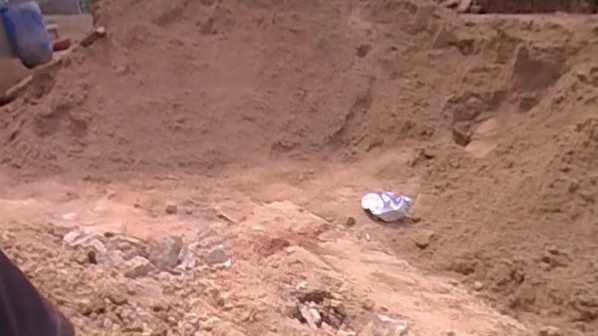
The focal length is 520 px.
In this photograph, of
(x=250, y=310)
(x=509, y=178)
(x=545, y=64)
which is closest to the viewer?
(x=250, y=310)

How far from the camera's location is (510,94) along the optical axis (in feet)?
6.996

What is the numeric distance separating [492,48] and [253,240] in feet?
4.400

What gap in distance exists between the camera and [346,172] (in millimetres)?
2195

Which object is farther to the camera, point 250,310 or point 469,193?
point 469,193

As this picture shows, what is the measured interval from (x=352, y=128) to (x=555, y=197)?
1180 millimetres

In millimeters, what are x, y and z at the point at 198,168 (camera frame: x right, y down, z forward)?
(-501, 2, 2584)

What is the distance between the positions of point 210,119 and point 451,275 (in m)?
1.599

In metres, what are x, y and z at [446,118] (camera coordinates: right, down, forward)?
(0.631, -0.212, 2.214)

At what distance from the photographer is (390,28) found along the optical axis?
2675 millimetres

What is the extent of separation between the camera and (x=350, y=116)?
240.5cm

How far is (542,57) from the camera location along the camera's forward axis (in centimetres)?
198.5

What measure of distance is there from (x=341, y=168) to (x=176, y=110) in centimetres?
109.9

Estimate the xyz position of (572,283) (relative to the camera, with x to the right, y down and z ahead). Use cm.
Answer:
(60.9, 25.7, 115.2)

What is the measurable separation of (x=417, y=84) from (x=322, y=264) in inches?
54.66

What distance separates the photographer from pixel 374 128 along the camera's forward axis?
7.769 ft

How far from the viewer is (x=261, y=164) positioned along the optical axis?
2.382 meters

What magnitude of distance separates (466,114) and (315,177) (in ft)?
2.325

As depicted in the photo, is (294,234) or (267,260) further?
(294,234)

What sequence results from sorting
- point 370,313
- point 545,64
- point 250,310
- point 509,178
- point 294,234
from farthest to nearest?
point 545,64 → point 509,178 → point 294,234 → point 370,313 → point 250,310

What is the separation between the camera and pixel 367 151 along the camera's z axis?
2.313 metres

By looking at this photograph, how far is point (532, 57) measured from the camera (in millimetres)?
2020

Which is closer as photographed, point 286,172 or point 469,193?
point 469,193
